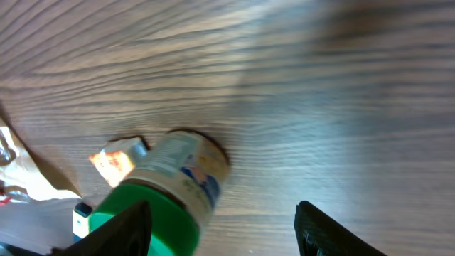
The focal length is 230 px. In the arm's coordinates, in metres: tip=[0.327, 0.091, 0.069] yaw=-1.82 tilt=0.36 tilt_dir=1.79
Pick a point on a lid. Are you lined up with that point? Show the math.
Lid: at (174, 227)
Going straight down, the gripper lands at: (262, 118)
Offset right in the picture ≈ -0.032 m
Offset up in the picture ≈ -0.034 m
Picture right, in the arm's axes = (cos(yaw), sin(yaw)) = (cos(-1.82), sin(-1.82)) = (-0.247, -0.969)
Picture up, in the arm's axes = (-sin(yaw), cos(yaw)) = (0.969, -0.247)
Move = offset right × picture right + offset up × picture up = -0.032 × (-0.247, -0.969) + (-0.034) × (0.969, -0.247) = (-0.025, 0.039) m
New position = tip + move = (0.327, 0.091) + (-0.025, 0.039) = (0.302, 0.130) m
Length of the move = √((-0.025)² + 0.039²) = 0.046 m
Lined up (within 0.02 m)? 0.046 ≥ 0.02, so no
